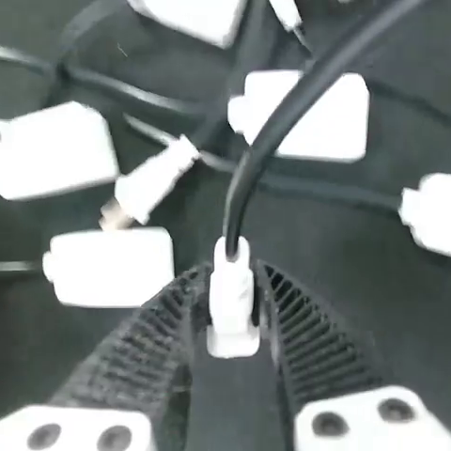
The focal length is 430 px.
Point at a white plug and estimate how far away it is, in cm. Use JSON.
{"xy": [232, 316], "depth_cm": 12.0}
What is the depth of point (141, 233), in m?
0.194
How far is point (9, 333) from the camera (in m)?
0.214
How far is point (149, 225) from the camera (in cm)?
20.6
